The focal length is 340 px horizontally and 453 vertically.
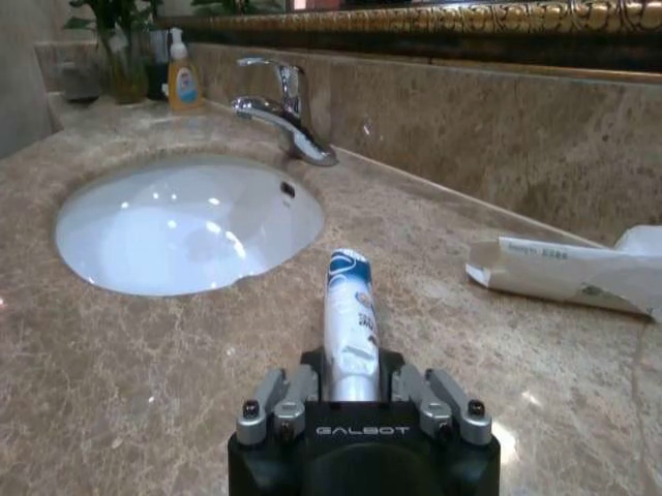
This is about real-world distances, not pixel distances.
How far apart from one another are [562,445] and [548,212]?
0.240m

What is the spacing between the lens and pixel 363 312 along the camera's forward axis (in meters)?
0.224

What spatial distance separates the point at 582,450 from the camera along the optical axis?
184 mm

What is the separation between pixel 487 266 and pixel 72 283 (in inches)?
15.13

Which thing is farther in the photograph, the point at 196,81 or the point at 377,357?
the point at 196,81

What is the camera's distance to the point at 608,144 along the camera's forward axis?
0.319m

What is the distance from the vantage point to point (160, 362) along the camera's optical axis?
0.241 m

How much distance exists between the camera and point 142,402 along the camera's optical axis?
0.215 meters

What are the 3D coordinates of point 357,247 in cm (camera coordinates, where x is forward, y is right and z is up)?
(35.8, 2.4, 0.6)

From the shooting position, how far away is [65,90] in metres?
1.111

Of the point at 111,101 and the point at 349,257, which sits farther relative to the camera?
the point at 111,101

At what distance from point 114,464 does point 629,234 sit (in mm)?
400

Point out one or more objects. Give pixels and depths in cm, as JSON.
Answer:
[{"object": "long white wrapper", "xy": [564, 271], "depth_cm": 26.5}, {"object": "white-and-blue mini tube", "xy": [349, 315], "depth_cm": 21.9}]

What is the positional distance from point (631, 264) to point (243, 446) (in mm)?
292

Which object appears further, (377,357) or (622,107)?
(622,107)

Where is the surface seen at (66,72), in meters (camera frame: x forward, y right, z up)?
(1.111, -0.895, 0.456)

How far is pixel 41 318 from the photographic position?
0.278 metres

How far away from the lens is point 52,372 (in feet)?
0.767
